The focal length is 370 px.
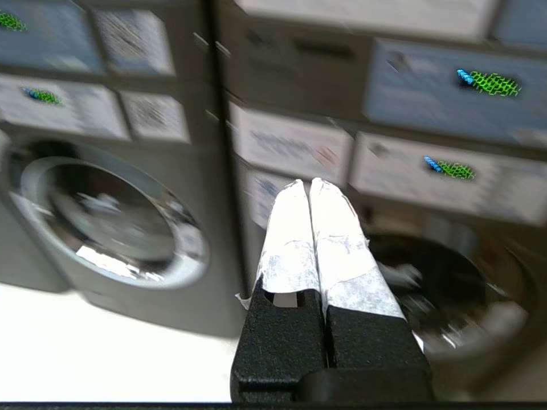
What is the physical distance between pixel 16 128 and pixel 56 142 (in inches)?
3.36

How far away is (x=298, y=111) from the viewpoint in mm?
548

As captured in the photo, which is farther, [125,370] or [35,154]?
[125,370]

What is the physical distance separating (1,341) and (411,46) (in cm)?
164.2

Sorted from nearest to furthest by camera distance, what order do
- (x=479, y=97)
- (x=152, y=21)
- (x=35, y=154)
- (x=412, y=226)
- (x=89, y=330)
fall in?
(x=479, y=97), (x=152, y=21), (x=412, y=226), (x=35, y=154), (x=89, y=330)

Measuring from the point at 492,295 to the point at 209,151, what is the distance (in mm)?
628

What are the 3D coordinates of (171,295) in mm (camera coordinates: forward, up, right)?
(1169, -284, -319)

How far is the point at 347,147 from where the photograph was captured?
0.562 meters

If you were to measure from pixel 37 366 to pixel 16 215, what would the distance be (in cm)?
55.9

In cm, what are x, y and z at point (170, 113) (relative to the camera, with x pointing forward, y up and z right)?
(65.7, 16.1, -18.1)

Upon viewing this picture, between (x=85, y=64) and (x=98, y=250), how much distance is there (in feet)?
2.083

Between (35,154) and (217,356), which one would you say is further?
(217,356)

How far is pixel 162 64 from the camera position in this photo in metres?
0.588

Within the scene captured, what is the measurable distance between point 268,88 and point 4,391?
4.570 ft

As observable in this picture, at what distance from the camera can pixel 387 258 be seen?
0.740 metres

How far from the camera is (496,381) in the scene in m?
1.006

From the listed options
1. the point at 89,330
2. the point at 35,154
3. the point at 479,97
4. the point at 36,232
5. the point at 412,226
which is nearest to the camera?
the point at 479,97

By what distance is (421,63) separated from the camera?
0.440m

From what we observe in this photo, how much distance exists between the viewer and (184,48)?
57.0 cm

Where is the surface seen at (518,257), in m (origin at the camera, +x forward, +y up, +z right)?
(0.633, -0.090, 0.425)

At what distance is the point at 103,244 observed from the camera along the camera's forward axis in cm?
105.8

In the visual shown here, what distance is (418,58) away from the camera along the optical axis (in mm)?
437

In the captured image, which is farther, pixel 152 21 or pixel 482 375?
pixel 482 375
